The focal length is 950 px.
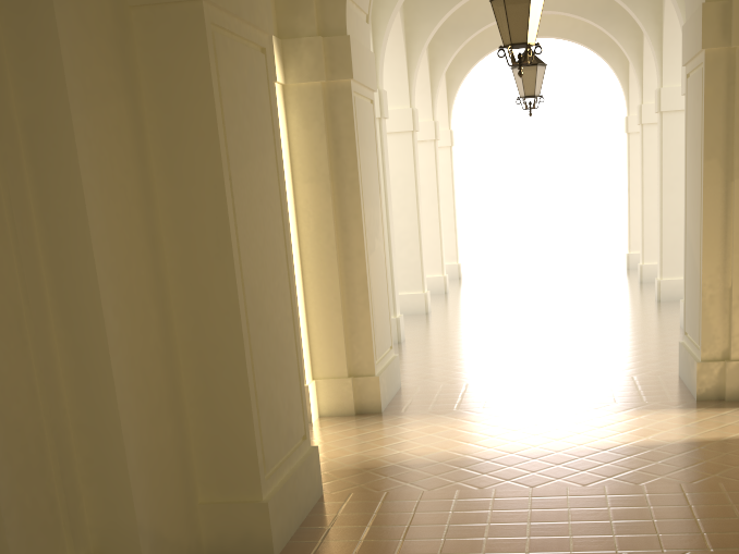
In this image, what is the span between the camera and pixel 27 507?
5072 mm

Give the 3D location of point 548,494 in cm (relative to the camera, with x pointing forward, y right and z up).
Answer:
(736, 142, -171)

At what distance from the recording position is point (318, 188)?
10.7 m

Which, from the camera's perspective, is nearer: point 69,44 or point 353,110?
point 69,44

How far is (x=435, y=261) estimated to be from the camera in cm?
2358

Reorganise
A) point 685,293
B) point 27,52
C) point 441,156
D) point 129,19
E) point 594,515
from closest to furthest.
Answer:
point 27,52 → point 129,19 → point 594,515 → point 685,293 → point 441,156

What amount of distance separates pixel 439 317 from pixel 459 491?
11505 mm

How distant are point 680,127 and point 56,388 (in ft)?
51.3

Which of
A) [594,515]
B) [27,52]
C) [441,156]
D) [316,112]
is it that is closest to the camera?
[27,52]

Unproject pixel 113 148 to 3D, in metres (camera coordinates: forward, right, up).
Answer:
(5.83, -1.46, 0.71)

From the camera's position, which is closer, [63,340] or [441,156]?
[63,340]

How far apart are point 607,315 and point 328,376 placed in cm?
830

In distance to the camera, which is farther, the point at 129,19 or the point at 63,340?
the point at 129,19

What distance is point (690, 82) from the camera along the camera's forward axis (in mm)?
10941

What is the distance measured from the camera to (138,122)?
622cm

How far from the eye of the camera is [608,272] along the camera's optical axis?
85.0 feet

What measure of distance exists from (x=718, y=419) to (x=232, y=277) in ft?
17.9

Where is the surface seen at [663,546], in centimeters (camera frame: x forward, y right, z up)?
(605, 195, -177)

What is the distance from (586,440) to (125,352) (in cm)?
489

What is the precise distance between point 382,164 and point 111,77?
10.1 m

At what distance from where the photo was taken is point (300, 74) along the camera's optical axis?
10570 mm

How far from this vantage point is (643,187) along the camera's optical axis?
2255cm

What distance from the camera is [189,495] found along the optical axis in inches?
250
